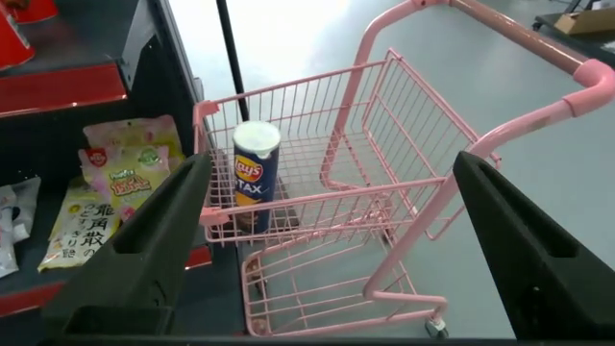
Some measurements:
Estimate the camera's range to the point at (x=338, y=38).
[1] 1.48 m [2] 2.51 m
2
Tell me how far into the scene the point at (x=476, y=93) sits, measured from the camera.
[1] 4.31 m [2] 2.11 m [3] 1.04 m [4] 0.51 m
2
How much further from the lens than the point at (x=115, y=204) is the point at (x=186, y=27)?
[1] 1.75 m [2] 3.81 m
1
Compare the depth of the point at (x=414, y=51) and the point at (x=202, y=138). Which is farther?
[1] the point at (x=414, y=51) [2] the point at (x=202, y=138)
1
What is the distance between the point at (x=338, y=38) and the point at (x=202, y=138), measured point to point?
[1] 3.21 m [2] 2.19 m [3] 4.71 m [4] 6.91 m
2
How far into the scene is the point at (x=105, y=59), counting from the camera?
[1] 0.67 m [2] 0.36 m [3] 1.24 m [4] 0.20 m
2
